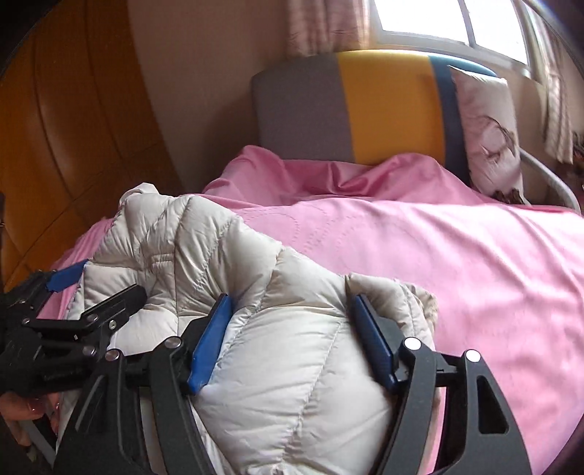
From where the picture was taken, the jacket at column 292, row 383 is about 2.9 inches away.
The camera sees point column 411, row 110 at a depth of 27.0 inches.
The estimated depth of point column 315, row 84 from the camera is 29.1 inches.
